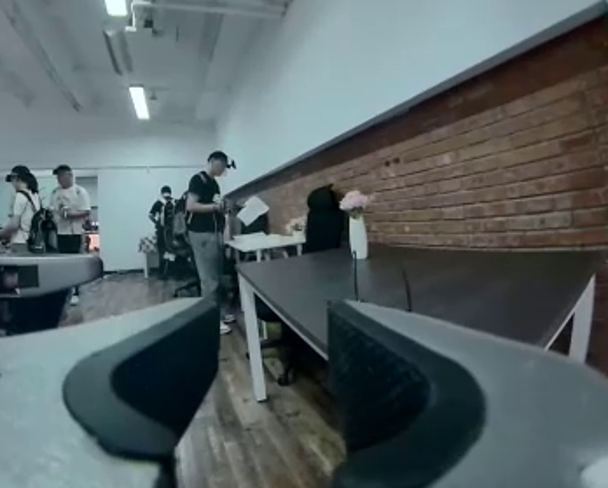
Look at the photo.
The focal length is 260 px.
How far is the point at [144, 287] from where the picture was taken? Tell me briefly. The point at [144, 287] has a depth from the camera of 3.8 metres.
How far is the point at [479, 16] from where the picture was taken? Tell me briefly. The point at [479, 16] has a depth from the camera of 0.6 metres.
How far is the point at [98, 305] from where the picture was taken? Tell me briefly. The point at [98, 305] has a depth from the camera of 2.9 metres.
